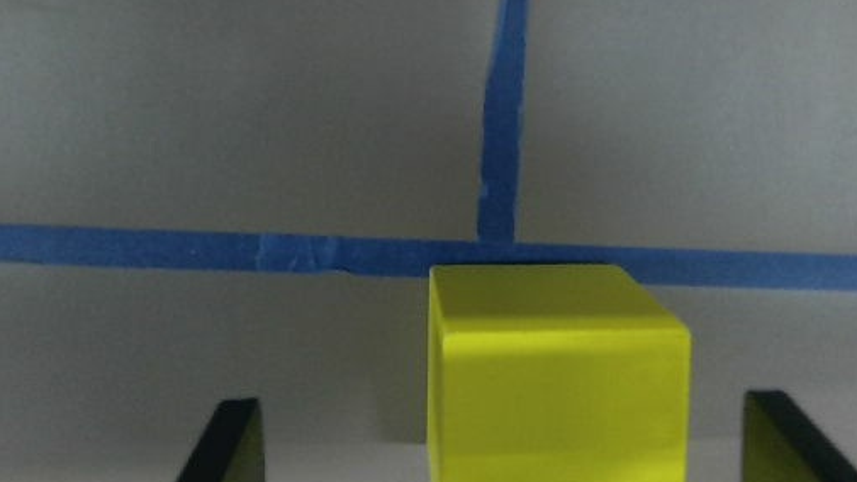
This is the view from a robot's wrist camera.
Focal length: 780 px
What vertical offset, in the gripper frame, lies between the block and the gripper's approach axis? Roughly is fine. up 1 cm
